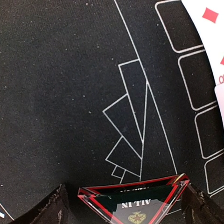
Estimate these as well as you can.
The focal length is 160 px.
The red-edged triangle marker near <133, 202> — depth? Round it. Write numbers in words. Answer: Nine centimetres.
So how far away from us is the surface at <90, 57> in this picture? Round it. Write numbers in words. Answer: Eight centimetres.
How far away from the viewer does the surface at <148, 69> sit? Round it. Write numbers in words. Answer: Eight centimetres.
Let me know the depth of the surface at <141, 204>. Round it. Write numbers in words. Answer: Nine centimetres.
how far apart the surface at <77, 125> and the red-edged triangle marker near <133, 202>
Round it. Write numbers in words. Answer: Six centimetres.
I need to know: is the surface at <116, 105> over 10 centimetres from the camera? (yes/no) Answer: No.
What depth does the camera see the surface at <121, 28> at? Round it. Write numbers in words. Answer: Eight centimetres.
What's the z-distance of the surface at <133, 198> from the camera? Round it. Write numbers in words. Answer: Nine centimetres.
